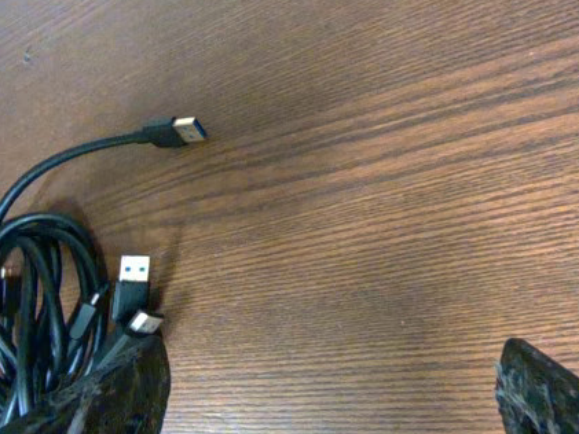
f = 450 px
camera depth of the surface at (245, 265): 20 centimetres
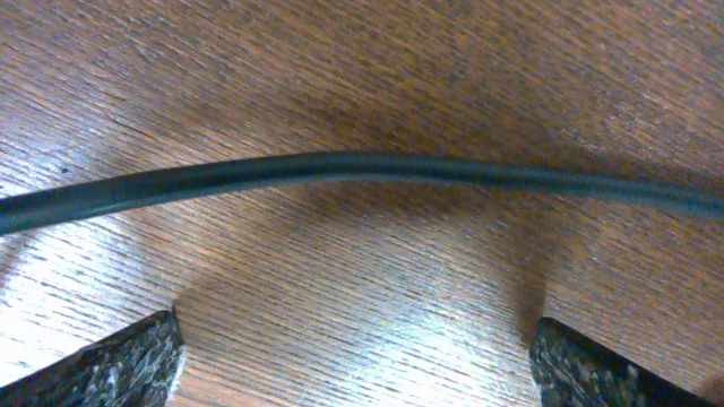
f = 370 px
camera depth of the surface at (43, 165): 9 centimetres
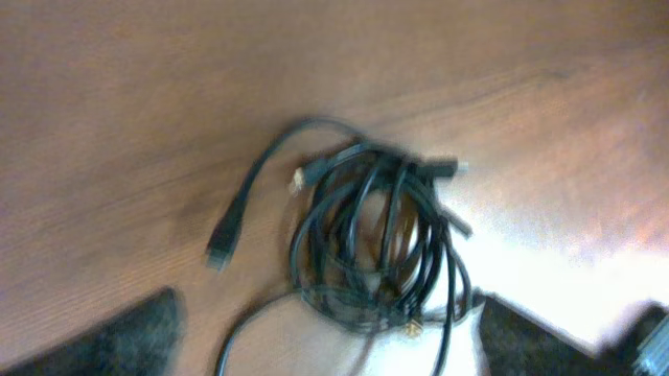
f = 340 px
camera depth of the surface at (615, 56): 43 centimetres
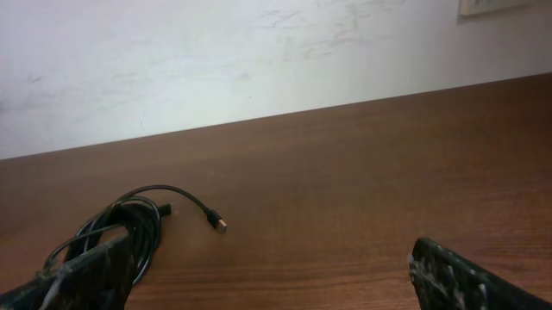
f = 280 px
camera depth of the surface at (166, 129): 65 centimetres
